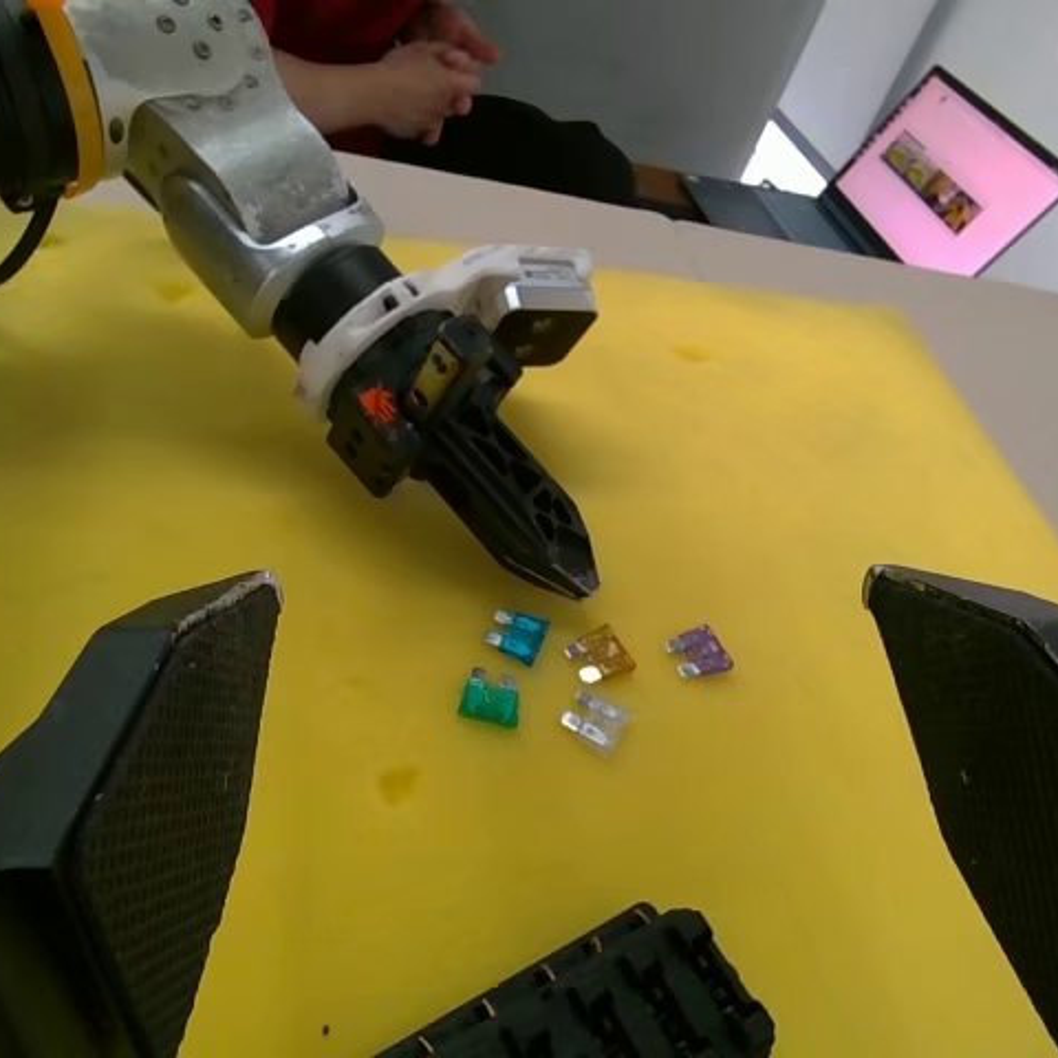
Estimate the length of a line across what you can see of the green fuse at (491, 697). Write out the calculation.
True size ≈ 1.7 cm
Opposite edges: (463, 690), (516, 703)
Size in pixels = √((516 - 463)² + (703 - 690)²) = 55 px
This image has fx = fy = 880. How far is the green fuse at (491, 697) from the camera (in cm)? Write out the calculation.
Distance from the camera = focal length × true size / size in pixels = 880 × 1.7 / 55 = 27.2 cm
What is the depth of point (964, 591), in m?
0.087
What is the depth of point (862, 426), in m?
0.434
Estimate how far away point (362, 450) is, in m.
0.280
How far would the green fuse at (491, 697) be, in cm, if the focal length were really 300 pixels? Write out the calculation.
Distance from the camera = focal length × true size / size in pixels = 300 × 1.7 / 55 = 9.3 cm
